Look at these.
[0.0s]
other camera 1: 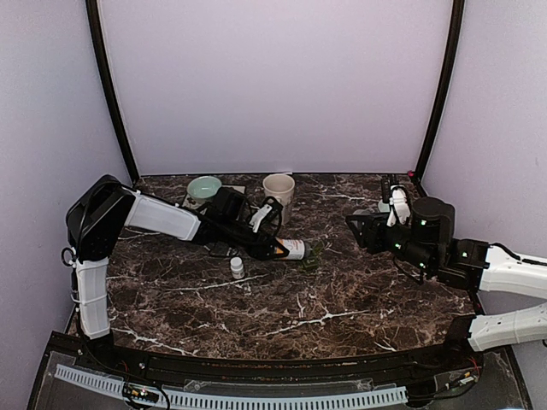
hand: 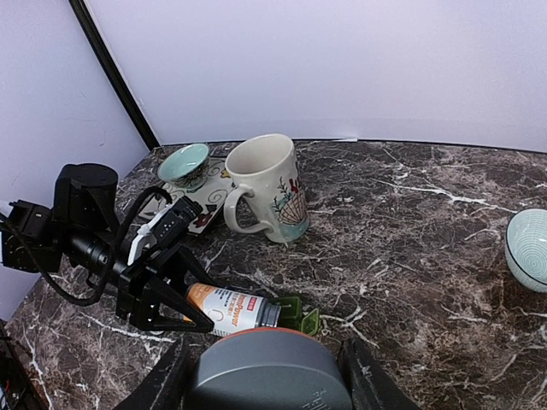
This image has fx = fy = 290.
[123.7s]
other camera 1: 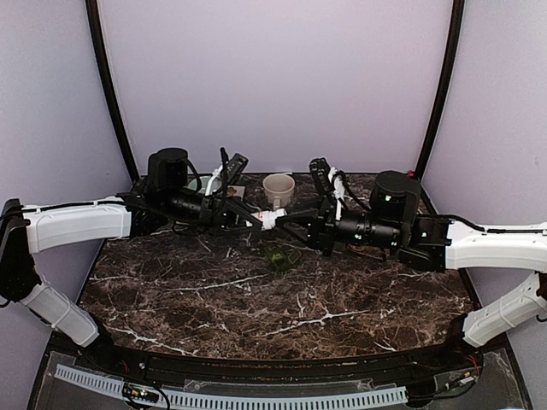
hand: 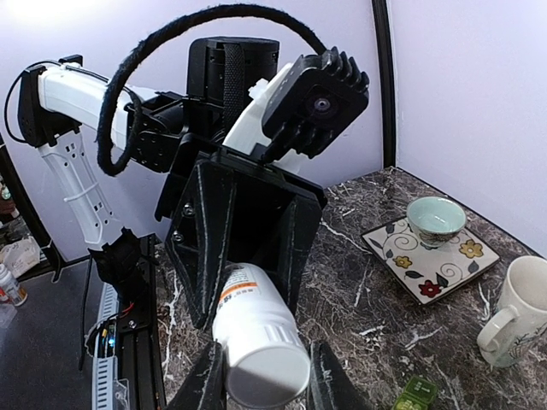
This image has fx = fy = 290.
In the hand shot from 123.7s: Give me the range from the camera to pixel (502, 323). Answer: 22.1 cm
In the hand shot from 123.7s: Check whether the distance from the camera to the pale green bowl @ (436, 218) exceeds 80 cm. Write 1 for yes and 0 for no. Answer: 0
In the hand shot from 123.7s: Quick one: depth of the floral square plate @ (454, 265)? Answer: 43.9 cm
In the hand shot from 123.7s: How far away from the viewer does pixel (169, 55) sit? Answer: 56.1 cm
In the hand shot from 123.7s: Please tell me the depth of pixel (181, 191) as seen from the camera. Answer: 17.0 cm
